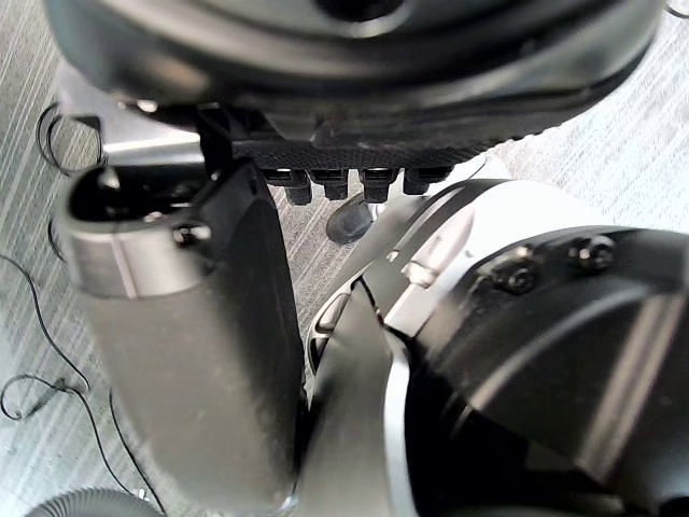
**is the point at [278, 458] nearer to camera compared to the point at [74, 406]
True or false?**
true

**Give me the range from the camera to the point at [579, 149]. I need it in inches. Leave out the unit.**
22.2

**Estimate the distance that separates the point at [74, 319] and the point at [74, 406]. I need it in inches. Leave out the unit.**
8.7

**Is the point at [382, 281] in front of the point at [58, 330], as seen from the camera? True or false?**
true

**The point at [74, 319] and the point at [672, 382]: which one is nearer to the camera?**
point at [672, 382]

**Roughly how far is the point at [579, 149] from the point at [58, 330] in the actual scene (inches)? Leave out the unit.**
44.7

